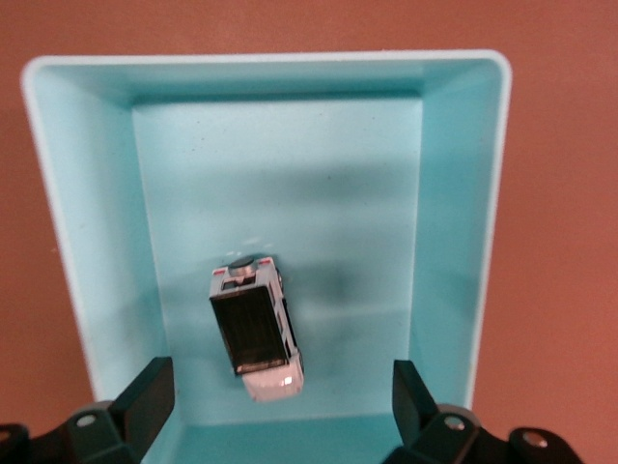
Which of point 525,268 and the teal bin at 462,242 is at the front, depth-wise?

the teal bin at 462,242

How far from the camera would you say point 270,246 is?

31.0 cm

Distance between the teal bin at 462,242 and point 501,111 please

8.3 cm

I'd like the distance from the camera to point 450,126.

24.7 cm

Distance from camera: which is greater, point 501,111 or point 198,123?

point 198,123

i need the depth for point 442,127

25.8 cm

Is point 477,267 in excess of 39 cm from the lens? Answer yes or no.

no

